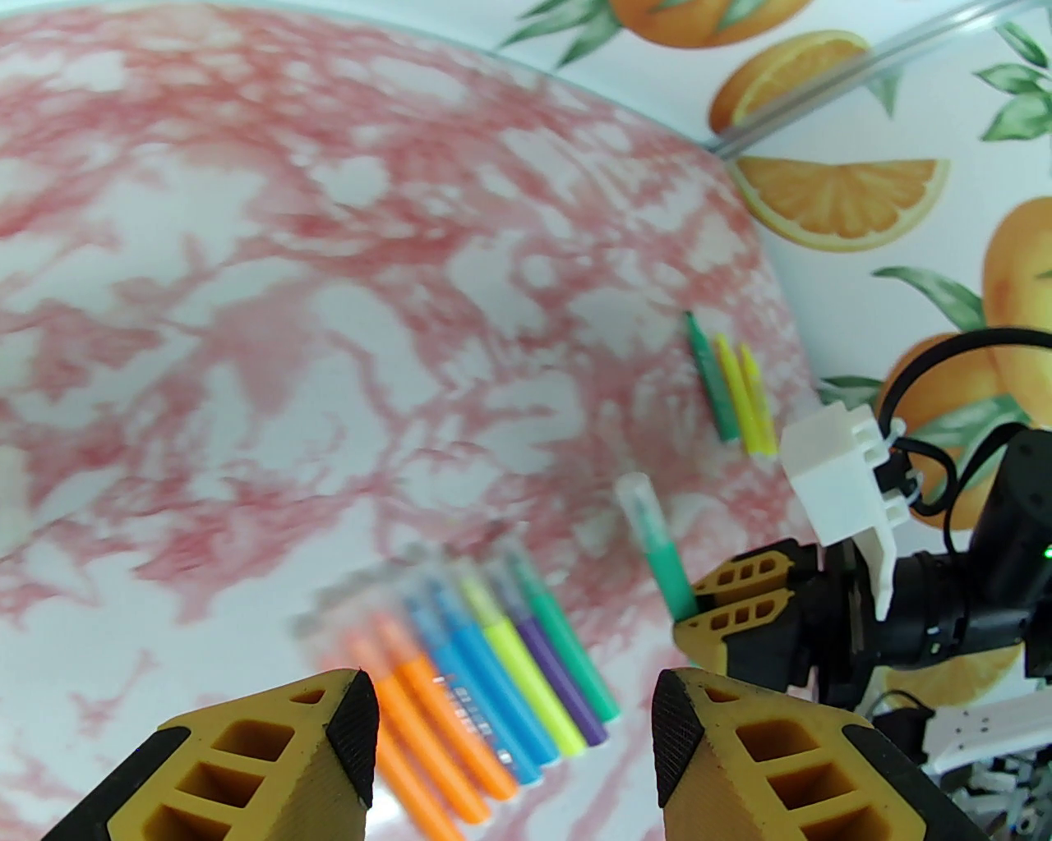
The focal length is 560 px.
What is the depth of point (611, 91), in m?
0.553
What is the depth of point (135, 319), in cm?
19.4
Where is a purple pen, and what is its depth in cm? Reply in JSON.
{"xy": [502, 579], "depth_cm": 26.5}
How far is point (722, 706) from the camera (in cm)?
7.3
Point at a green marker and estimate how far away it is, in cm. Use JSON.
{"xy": [707, 363], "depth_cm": 45.3}
